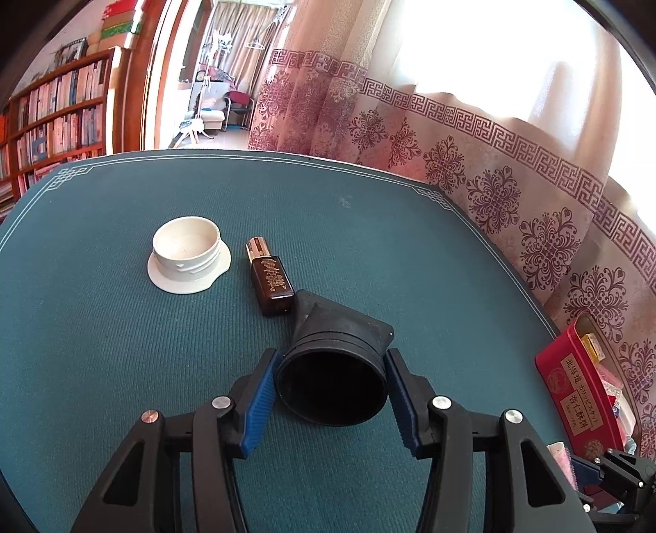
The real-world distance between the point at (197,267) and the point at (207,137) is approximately 3783 mm.
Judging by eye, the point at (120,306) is 121 mm from the camera.
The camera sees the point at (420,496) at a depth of 97 mm.
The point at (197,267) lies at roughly 145 mm from the camera.
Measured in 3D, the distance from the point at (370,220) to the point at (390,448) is 238 mm.
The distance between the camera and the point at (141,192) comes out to 201 mm.
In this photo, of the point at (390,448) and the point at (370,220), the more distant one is the point at (370,220).
